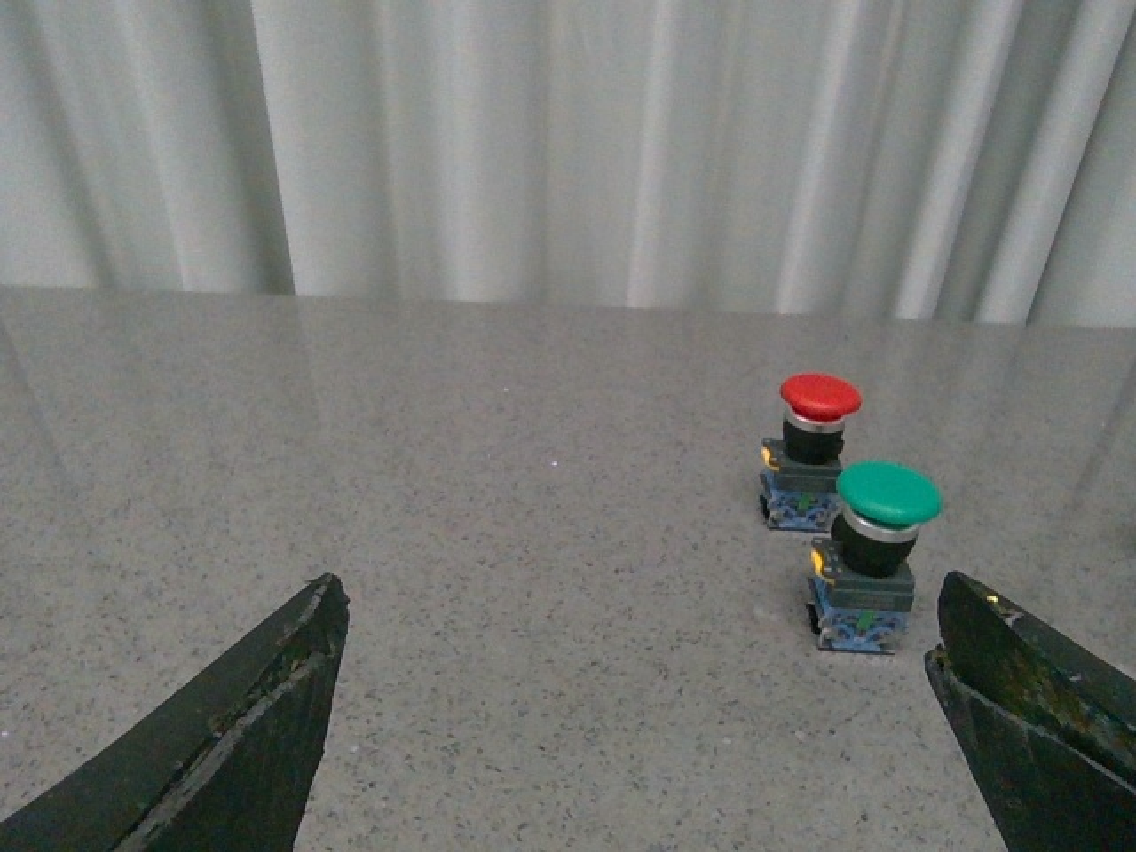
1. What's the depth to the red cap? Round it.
13 inches
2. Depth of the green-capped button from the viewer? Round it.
10 inches
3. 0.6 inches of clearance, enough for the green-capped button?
No
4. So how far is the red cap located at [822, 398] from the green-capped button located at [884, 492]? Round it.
3 inches
